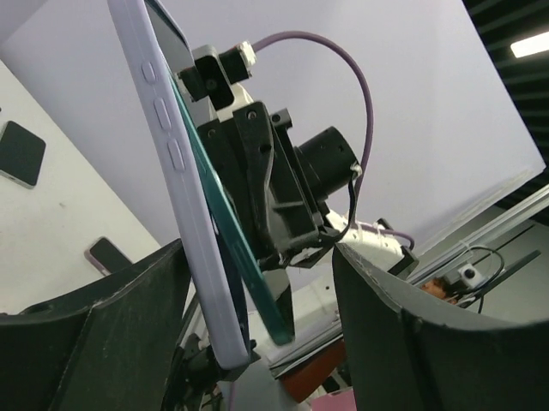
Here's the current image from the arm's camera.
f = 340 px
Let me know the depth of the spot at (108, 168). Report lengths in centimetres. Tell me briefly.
Around 81.2 cm.
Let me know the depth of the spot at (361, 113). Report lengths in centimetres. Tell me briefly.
Around 83.4 cm.
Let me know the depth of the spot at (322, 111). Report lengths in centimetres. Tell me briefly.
Around 82.8 cm.
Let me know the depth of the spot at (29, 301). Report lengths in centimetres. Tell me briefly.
Around 43.5 cm.
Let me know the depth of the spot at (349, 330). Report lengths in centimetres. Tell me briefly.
Around 11.6 cm.
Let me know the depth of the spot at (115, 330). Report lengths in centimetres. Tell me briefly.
Around 7.9 cm.
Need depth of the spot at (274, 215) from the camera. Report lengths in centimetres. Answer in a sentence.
It's roughly 20.7 cm from the lens.
